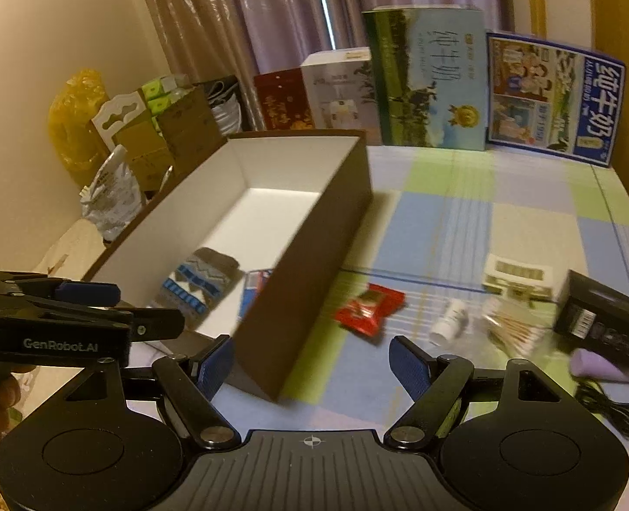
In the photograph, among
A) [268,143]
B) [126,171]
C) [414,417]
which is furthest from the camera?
[126,171]

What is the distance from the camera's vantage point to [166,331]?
17.7 cm

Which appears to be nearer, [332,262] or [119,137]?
[332,262]

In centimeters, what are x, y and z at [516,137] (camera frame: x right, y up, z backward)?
(39.1, 23.1, -51.4)

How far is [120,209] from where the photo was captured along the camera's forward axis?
3.474 ft

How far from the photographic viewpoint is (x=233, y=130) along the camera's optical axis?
1.519 metres

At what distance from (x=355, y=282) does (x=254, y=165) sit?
28.9 centimetres

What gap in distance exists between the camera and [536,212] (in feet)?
1.328

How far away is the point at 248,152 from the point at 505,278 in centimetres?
43.8

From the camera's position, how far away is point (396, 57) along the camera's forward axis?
0.468 metres

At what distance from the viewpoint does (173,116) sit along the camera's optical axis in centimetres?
110.7

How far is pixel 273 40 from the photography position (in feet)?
4.431

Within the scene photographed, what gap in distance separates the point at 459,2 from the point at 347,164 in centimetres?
126.8

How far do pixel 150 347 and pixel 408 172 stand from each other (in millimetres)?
487

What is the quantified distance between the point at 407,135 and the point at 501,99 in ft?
0.663

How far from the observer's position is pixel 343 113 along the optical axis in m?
0.589

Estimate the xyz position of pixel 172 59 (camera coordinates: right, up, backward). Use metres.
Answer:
(-0.845, 1.179, -1.551)

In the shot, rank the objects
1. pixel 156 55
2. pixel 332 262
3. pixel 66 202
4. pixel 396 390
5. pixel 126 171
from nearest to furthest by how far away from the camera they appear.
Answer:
pixel 396 390, pixel 332 262, pixel 126 171, pixel 66 202, pixel 156 55

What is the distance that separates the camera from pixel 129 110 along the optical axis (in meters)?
1.276

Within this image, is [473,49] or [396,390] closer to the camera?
[396,390]

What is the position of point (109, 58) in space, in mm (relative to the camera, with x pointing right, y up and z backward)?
(-1127, 1099, -1287)

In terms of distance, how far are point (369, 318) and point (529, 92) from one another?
50.6cm

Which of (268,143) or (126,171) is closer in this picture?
(268,143)
